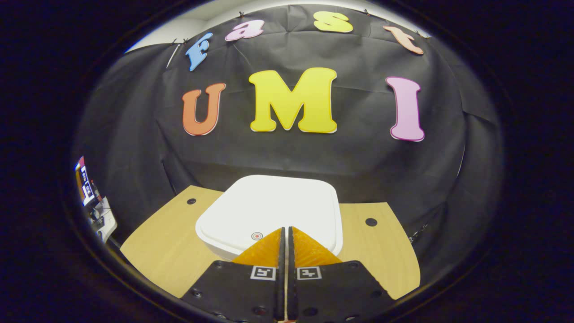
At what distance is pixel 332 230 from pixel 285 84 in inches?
21.83

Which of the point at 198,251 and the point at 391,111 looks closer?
the point at 198,251

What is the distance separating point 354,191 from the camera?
22.83 inches

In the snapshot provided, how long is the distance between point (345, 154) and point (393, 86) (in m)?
0.383

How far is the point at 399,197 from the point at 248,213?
0.689 metres

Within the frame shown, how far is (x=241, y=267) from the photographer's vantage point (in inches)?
2.49

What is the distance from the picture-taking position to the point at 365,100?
418 millimetres

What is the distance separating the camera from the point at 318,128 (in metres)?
0.508

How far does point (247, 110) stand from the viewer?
0.540 m

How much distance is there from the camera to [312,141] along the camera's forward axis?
1.734 feet

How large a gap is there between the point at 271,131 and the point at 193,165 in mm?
518

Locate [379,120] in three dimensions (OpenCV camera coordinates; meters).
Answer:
(0.336, -0.194, 0.424)

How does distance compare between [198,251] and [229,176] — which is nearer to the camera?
[198,251]

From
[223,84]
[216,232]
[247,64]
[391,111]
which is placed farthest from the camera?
[223,84]

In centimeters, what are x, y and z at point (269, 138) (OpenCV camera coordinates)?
(-7.7, -12.9, 56.3)

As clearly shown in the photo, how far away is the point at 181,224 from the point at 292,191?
1.757 ft

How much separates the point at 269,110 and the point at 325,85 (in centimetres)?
24.6

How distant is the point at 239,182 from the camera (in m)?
0.280

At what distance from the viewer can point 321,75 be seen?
0.426 metres

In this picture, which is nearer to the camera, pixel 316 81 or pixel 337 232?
pixel 337 232

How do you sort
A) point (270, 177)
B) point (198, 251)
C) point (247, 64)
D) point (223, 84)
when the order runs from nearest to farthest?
point (270, 177)
point (198, 251)
point (247, 64)
point (223, 84)

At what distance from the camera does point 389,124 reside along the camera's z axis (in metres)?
0.411

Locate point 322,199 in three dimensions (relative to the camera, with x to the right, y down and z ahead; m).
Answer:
(0.059, 0.065, 0.240)
